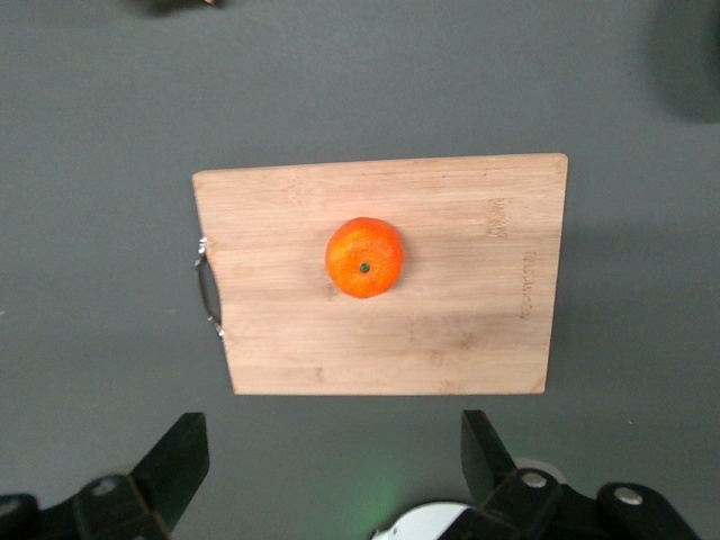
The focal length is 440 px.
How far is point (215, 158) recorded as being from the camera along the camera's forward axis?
0.40 metres

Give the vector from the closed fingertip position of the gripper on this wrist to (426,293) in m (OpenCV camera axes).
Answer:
(0.071, -0.045, 0.253)

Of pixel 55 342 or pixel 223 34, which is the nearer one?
pixel 223 34

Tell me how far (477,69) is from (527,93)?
4.7cm

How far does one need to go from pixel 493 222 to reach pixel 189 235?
0.29 m

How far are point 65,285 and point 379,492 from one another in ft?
1.39

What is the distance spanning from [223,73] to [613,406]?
19.93 inches

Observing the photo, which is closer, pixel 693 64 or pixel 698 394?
pixel 693 64

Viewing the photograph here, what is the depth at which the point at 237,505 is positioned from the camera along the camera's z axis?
0.55 m

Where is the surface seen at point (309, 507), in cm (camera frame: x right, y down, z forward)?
(-6.7, 29.1, 54.1)

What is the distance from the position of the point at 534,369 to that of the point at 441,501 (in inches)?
8.30

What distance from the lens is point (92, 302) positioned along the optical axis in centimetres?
46.4

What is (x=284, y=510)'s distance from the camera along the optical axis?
546mm

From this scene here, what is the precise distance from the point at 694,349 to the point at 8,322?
2.385 feet

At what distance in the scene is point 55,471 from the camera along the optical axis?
0.55 meters

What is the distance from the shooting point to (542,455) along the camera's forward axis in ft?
1.60

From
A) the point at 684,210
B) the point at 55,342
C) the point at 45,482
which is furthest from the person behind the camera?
the point at 45,482

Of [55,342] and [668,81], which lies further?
[55,342]

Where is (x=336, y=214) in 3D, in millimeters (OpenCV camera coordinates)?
(-24, -55, 399)

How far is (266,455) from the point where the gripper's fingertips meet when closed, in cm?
39.9

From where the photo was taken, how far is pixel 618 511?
0.302 ft

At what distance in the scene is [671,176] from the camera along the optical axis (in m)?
0.38

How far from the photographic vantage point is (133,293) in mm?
456

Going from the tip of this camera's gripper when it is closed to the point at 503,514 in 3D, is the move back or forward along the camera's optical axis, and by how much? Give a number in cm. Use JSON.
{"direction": "back", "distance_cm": 7.6}

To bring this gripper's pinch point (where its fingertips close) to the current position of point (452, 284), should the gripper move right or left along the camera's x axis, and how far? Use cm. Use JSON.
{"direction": "right", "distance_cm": 9.5}

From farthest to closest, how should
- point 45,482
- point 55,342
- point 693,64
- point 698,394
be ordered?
point 45,482 → point 55,342 → point 698,394 → point 693,64

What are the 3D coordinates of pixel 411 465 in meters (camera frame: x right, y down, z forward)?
(0.056, 0.222, 0.506)
